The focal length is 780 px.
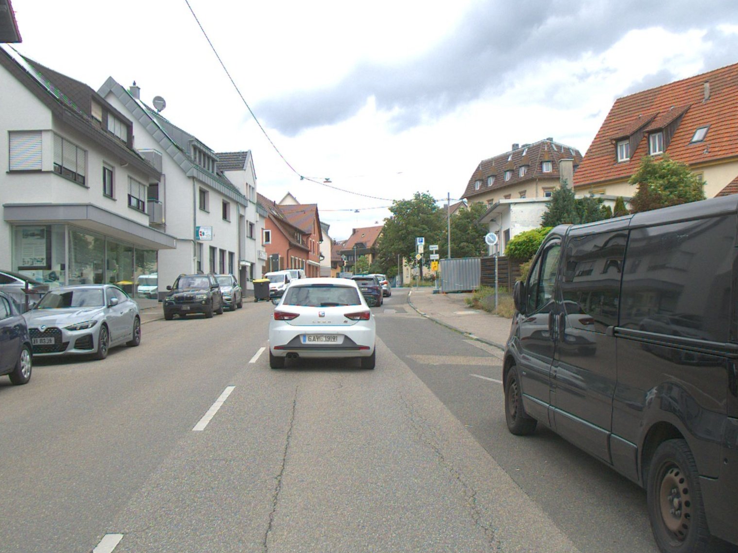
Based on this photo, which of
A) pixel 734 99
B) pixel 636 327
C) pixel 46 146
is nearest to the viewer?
pixel 636 327

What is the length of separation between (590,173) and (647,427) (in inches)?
1899

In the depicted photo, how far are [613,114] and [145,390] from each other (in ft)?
160

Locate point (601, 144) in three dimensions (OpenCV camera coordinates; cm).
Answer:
(1546, -839, 5246)

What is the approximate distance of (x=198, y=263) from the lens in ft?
152

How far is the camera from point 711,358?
4.01m

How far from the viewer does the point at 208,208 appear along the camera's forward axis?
4934 centimetres

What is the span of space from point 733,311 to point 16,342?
10417 millimetres

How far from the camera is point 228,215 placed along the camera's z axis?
54729mm

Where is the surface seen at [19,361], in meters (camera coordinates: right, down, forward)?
(-5.26, 1.22, 11.62)

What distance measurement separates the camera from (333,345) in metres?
11.8

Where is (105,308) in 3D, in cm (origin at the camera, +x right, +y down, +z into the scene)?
(-553, 63, 1630)

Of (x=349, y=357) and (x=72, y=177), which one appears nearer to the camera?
(x=349, y=357)

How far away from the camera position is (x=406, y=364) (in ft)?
44.9

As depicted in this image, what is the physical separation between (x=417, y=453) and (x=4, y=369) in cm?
696

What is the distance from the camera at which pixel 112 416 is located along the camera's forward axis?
8.65 metres

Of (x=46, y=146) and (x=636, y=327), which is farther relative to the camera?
(x=46, y=146)

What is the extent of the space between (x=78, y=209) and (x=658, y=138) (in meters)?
34.6

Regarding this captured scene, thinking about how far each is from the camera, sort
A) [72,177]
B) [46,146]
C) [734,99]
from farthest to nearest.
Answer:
[734,99] → [72,177] → [46,146]

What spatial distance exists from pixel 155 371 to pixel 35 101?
1795 cm

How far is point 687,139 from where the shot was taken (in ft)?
151

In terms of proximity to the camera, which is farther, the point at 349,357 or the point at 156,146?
the point at 156,146

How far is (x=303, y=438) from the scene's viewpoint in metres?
7.33
